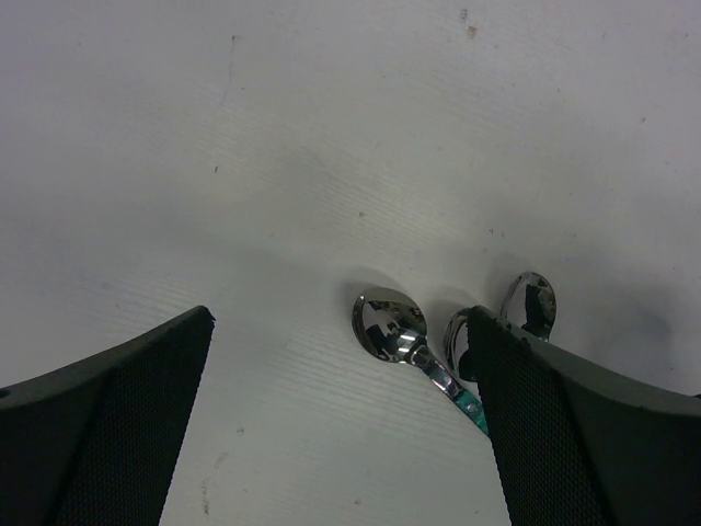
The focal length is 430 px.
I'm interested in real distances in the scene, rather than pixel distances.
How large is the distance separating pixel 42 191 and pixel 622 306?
376 mm

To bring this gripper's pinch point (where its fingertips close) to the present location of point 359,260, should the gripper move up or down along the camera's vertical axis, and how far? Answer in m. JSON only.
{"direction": "up", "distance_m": 0.028}

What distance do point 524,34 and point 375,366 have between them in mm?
232

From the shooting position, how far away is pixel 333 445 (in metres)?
0.28

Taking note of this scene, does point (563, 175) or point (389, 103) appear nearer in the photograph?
point (389, 103)

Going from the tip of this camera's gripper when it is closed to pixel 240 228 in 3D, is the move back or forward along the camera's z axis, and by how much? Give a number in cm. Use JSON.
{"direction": "forward", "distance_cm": 10.6}

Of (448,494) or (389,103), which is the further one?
(448,494)

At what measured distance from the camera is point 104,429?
9.1 cm

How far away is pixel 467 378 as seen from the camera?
0.27 metres

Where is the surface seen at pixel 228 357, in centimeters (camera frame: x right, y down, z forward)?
(-7.9, 5.6, 26.0)

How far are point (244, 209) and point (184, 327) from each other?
0.436ft

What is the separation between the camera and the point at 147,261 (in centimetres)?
24.7

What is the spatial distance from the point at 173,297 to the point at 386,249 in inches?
5.17

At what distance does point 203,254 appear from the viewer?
25.2 cm

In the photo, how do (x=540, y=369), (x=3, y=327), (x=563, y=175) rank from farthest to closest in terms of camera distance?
(x=563, y=175)
(x=3, y=327)
(x=540, y=369)

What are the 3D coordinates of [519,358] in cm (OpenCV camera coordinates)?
(3.7, 2.1, 9.8)

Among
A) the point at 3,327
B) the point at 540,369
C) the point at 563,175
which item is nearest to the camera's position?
the point at 540,369

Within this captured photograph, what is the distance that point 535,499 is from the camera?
92 mm

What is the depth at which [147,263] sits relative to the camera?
0.811ft

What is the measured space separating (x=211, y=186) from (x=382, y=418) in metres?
0.18

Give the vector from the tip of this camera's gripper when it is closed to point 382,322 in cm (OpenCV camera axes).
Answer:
(2.3, 0.8, 9.5)

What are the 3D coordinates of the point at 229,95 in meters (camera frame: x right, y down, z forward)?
(-0.074, -0.098, 0.245)

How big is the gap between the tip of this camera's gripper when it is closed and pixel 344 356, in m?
0.13

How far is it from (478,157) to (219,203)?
0.535ft

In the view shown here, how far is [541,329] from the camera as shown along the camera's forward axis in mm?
257

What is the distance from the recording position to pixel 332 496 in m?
0.28

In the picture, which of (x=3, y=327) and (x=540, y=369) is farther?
(x=3, y=327)
